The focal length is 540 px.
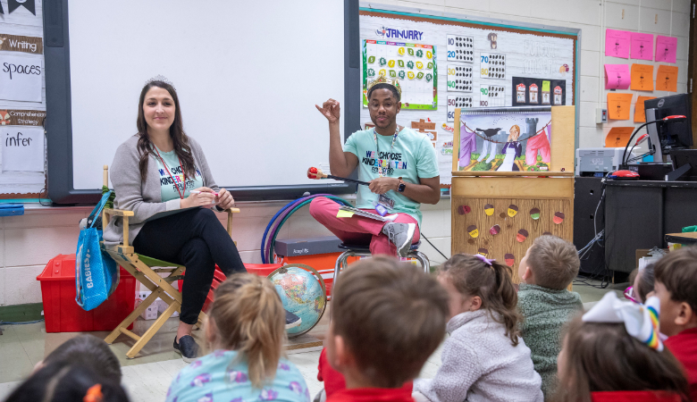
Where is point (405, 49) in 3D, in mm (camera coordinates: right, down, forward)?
(407, -1087, 3891)

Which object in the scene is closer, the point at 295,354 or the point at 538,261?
the point at 538,261

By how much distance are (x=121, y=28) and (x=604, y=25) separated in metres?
4.02

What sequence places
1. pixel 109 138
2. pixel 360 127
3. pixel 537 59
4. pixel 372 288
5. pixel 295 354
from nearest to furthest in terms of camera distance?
1. pixel 372 288
2. pixel 295 354
3. pixel 109 138
4. pixel 360 127
5. pixel 537 59

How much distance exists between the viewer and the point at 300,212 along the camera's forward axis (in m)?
3.58

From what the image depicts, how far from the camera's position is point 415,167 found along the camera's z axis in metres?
2.74

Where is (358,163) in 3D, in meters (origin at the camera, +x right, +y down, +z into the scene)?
(0.05, -0.20, 2.90)

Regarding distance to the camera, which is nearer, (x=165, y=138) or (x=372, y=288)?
(x=372, y=288)

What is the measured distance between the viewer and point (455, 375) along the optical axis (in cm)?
134

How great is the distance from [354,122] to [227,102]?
2.74ft

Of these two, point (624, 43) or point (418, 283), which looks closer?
point (418, 283)

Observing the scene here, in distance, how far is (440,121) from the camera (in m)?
4.07

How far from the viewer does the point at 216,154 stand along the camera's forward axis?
3270 millimetres

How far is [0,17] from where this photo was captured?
2756 millimetres

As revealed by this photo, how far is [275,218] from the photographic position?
3334mm

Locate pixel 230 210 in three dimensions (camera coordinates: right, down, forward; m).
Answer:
(-0.59, 0.05, 2.72)

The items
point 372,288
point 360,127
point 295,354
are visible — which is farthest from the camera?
point 360,127

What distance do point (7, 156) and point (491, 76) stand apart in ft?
10.9

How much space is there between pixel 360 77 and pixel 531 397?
274 cm

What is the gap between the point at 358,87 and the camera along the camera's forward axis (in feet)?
11.8

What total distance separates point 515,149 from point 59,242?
102 inches

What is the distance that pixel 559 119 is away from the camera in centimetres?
295

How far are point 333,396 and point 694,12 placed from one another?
19.3ft
